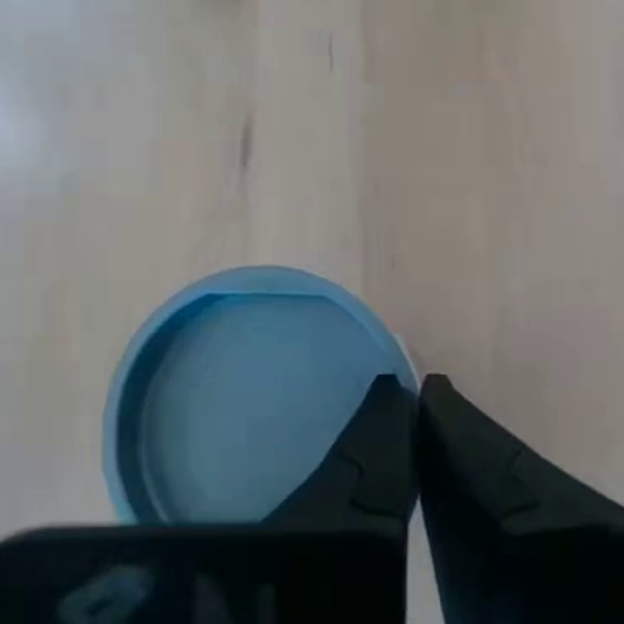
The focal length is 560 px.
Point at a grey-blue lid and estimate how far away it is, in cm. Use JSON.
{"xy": [259, 354], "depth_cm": 11.6}
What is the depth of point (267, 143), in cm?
23.3
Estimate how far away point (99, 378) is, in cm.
24.1
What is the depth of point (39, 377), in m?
0.249
